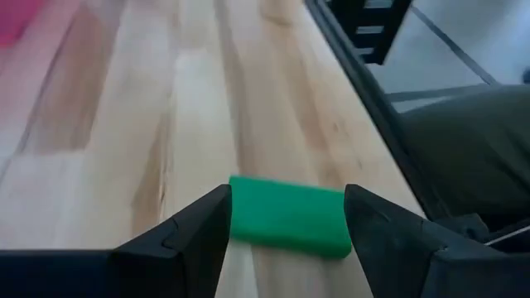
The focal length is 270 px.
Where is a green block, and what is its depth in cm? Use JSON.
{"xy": [287, 215], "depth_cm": 12.9}
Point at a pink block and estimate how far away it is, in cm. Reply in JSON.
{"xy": [15, 21], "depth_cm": 22.4}
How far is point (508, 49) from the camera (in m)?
1.526
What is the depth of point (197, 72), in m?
0.212
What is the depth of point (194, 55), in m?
0.226
